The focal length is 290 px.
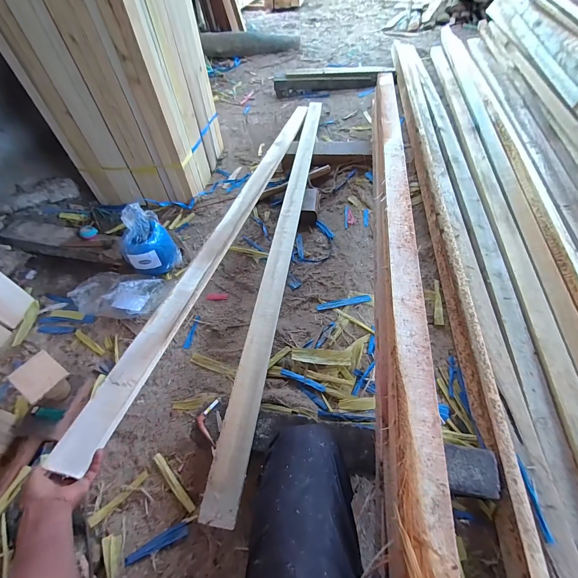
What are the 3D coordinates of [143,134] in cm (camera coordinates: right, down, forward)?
(-57.3, -60.9, 114.4)

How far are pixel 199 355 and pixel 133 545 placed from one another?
44.2 centimetres

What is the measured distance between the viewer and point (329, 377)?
2.722ft

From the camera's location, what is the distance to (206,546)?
2.046 ft

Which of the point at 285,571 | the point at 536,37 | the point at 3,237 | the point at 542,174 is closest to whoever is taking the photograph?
the point at 285,571

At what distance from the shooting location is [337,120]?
70.01 inches

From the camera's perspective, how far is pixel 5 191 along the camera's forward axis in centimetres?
128.1

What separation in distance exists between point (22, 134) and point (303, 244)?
137.6cm

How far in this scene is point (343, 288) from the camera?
1.054 metres

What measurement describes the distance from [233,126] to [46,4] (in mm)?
1017

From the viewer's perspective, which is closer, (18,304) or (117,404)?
(117,404)

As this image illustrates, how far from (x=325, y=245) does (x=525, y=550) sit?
977mm

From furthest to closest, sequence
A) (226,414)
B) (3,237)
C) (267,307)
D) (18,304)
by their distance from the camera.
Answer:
(3,237)
(18,304)
(267,307)
(226,414)

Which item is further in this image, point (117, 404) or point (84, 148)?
point (84, 148)

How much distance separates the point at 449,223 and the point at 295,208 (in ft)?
1.929

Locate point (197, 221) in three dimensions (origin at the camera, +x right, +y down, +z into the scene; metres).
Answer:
(-0.410, -0.301, 1.299)

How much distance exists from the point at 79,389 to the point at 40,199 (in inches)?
39.21

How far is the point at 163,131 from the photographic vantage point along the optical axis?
1.119 meters

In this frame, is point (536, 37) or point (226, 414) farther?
point (536, 37)

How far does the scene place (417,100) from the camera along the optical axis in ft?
5.477

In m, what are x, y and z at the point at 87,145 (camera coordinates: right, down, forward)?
(-0.845, -0.600, 1.220)

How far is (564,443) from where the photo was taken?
0.693m

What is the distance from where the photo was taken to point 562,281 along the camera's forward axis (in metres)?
0.915
